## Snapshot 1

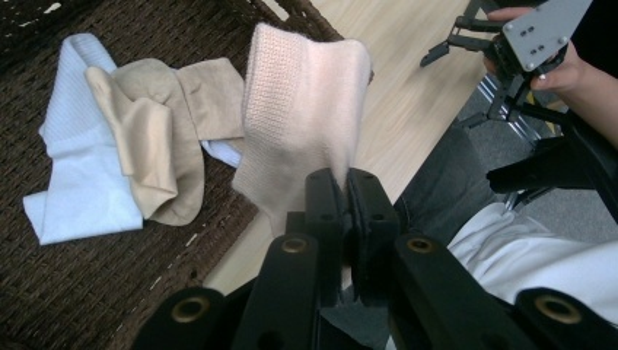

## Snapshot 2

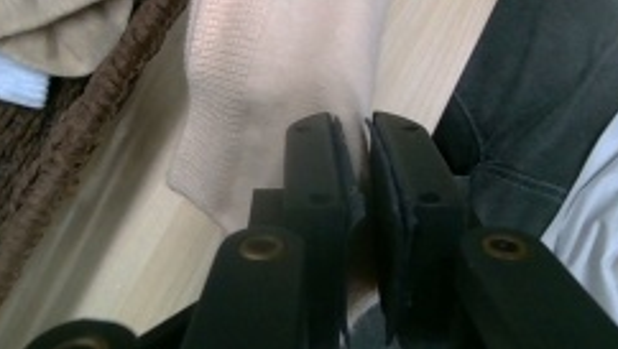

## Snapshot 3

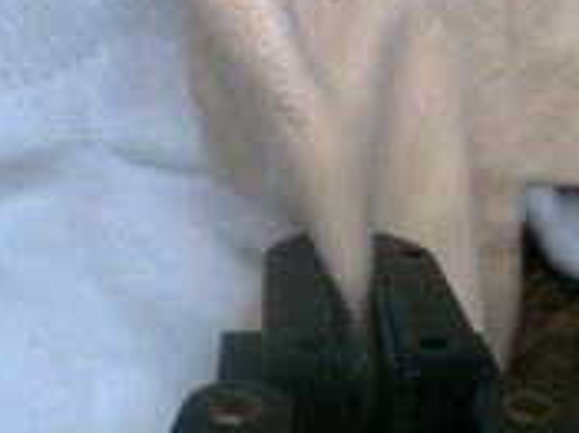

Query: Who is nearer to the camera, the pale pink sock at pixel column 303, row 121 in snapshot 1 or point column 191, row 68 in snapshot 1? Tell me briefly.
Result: I'd say the pale pink sock at pixel column 303, row 121 in snapshot 1.
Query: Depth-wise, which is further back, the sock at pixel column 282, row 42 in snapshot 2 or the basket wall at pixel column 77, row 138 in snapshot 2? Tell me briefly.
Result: The basket wall lies farther out.
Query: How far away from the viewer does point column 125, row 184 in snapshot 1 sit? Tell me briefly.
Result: Looks like 0.304 metres.
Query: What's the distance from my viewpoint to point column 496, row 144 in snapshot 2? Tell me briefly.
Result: About 0.468 metres from the camera.
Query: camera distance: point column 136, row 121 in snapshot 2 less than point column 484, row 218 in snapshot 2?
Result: Yes
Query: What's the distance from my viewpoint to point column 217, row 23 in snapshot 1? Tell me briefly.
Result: That's 0.355 metres.
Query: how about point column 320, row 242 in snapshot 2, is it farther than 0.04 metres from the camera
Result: Yes
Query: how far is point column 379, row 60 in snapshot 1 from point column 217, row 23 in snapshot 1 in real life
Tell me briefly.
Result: About 0.215 metres, straight-line.
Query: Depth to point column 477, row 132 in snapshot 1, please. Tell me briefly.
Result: 1.390 metres, roughly.
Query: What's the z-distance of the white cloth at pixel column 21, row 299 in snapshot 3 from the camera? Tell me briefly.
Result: Roughly 0.143 metres.
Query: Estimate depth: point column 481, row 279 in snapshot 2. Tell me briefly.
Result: I'd estimate 0.067 metres.
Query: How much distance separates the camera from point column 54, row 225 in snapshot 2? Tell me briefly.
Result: Point column 54, row 225 in snapshot 2 sits about 0.258 metres away.
